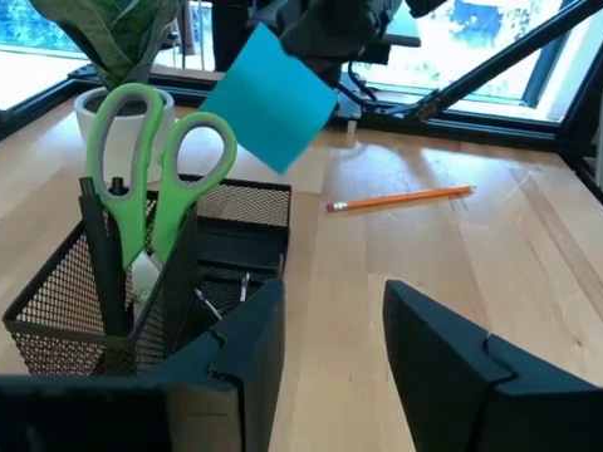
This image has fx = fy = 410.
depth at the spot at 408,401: 8.7 cm.
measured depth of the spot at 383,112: 58.7 cm.
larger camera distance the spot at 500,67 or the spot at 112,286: The spot at 500,67.
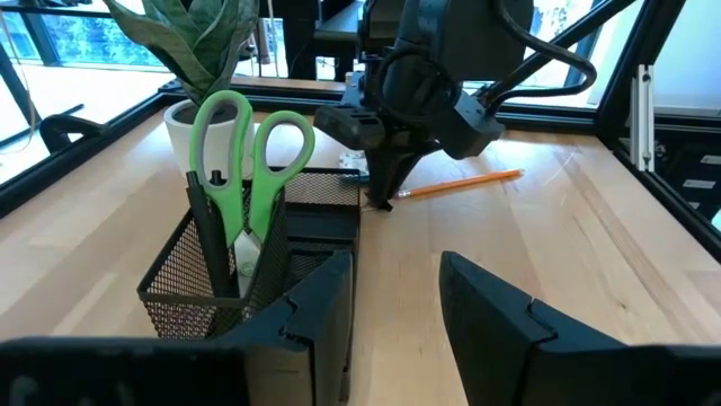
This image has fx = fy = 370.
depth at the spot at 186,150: 40.8 cm.
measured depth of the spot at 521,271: 34.1 cm.
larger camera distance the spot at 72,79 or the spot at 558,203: The spot at 72,79.
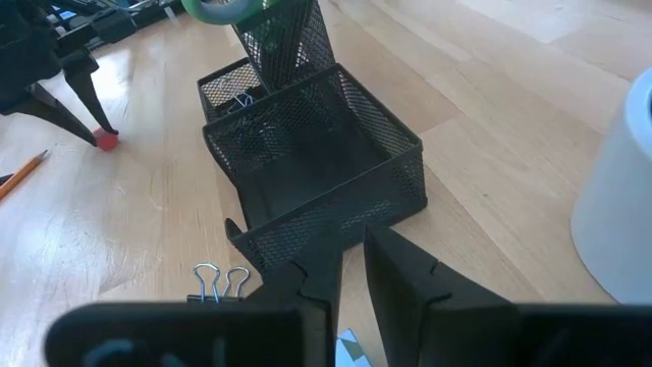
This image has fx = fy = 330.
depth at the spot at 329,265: 7.3 cm.
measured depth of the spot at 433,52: 30.0 cm.
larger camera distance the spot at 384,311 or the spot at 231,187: The spot at 231,187.
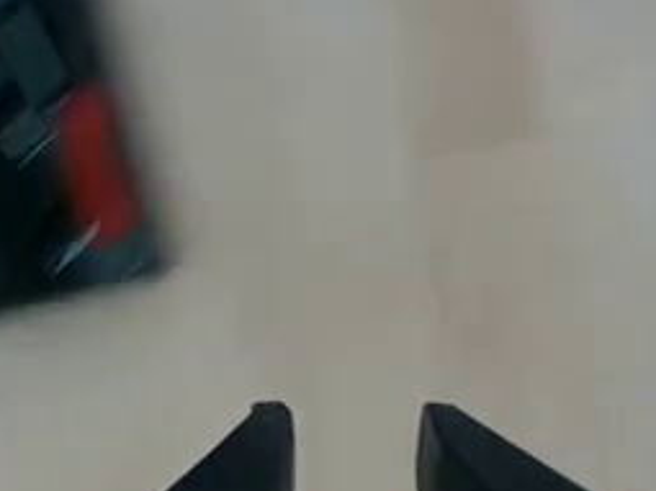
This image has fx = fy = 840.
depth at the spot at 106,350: 29.9 cm.
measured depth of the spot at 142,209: 29.1 cm.
